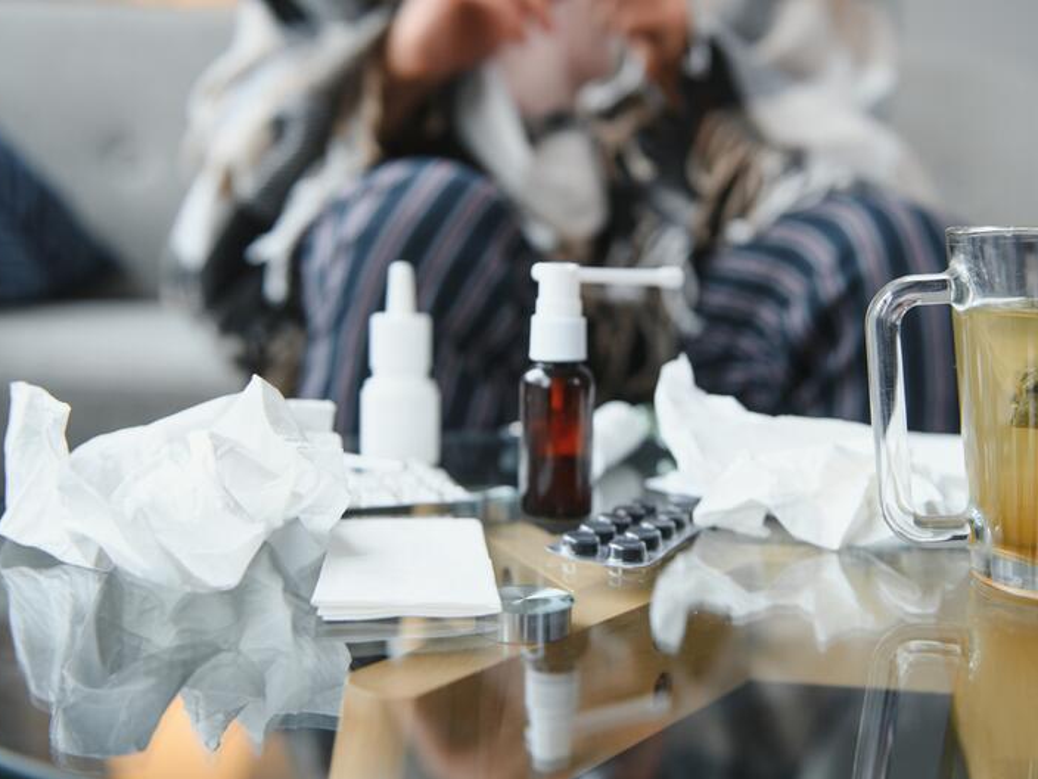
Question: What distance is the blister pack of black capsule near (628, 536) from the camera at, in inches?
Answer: About 22.6 inches from the camera.

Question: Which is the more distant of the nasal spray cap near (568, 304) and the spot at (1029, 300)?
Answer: The nasal spray cap near (568, 304) is farther.

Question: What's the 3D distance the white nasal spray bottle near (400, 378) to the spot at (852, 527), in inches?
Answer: They're about 9.8 inches apart.

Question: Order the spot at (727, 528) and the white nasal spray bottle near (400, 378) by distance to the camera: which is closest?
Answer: Should be the spot at (727, 528).

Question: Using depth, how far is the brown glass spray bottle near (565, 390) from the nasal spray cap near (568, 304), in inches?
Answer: About 1.5 inches.

